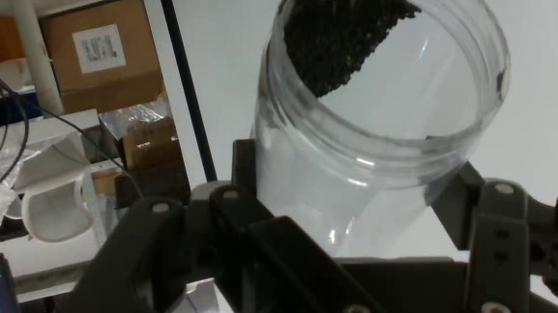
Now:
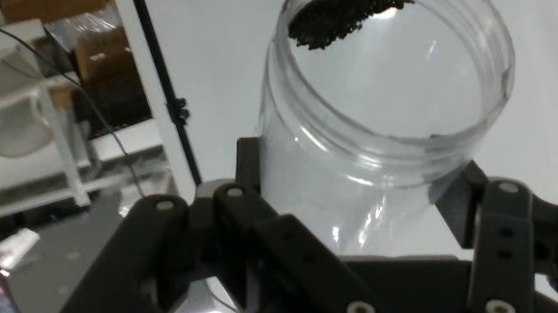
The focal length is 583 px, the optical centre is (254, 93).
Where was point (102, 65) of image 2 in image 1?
[147, 153]
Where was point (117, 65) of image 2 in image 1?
[162, 153]
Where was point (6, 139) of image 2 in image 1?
[46, 222]
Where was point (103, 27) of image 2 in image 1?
[153, 117]
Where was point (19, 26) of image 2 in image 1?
[77, 115]
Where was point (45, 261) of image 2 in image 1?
out of view
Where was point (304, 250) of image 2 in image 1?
on the gripper
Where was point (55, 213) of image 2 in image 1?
hidden
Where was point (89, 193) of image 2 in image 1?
hidden
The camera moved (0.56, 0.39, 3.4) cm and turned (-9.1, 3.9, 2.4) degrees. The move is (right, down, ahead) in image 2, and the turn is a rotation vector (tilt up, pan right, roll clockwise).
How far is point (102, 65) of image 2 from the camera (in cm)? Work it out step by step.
Match in image 1: (147, 153)
Lens distortion: small
With the camera's turn undone = (147, 153) rotated by (9.1, -3.9, -2.4) degrees = (107, 66)
Parallax in x = 107 − 102 = 5 px, too small to triangulate
Estimated depth ≈ 160.2 cm
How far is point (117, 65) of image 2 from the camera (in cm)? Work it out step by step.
Match in image 1: (162, 153)
Lens distortion: small
With the camera's turn undone = (162, 153) rotated by (9.1, -3.9, -2.4) degrees = (122, 65)
Parallax in x = 122 − 117 = 5 px, too small to triangulate
Estimated depth ≈ 160.8 cm
